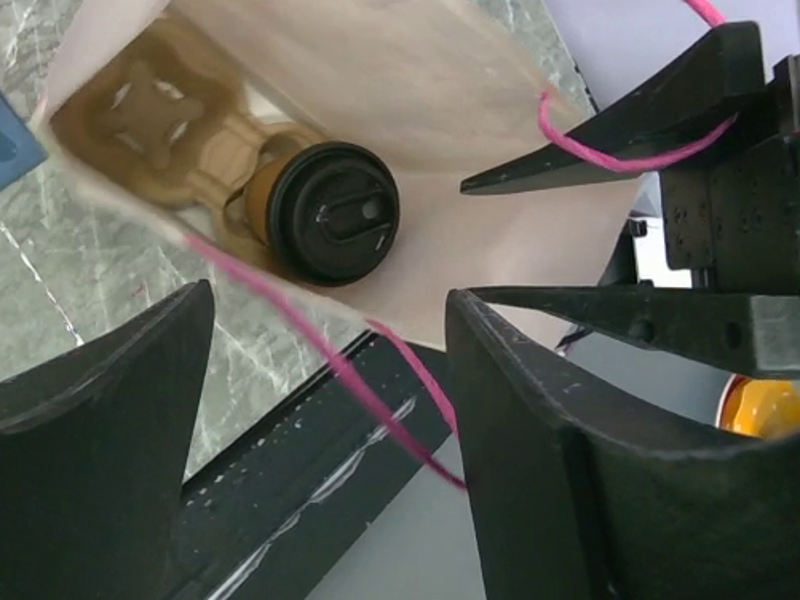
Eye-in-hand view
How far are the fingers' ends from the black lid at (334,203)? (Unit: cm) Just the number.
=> 22.3
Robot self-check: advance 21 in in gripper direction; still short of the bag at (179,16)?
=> no
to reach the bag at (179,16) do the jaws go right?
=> no
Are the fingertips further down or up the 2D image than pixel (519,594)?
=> up
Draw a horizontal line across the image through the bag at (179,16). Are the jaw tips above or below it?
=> below
